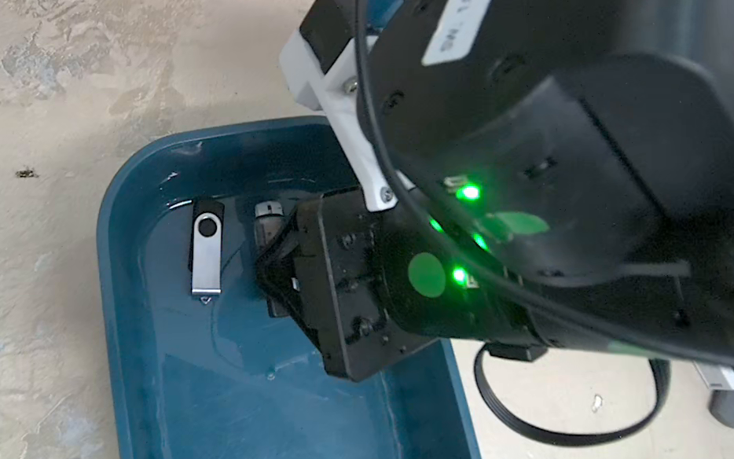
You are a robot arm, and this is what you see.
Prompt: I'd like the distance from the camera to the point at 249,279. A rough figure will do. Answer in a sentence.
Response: From where the picture was taken, the point at 249,279 is about 12 in away.

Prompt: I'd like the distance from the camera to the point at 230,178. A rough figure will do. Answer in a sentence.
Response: From where the picture was taken, the point at 230,178 is about 12 in away.

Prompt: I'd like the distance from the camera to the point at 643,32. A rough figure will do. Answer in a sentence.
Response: From where the picture was taken, the point at 643,32 is about 3 in away.

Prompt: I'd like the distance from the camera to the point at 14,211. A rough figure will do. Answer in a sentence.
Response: From where the picture was taken, the point at 14,211 is about 11 in away.

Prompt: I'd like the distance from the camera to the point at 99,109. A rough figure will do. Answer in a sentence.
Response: From where the picture was taken, the point at 99,109 is about 12 in away.

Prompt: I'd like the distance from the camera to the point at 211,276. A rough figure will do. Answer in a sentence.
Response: From where the picture was taken, the point at 211,276 is about 12 in away.

